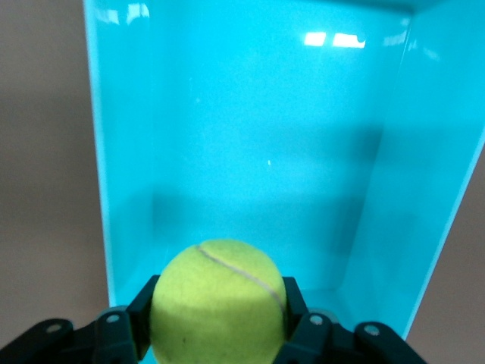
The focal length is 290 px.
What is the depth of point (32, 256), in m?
0.298
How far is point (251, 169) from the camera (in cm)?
29.1
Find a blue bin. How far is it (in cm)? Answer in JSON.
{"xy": [308, 130], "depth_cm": 28.3}
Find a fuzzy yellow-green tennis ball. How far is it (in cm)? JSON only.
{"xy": [220, 301], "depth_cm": 12.0}
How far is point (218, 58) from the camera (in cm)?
25.2
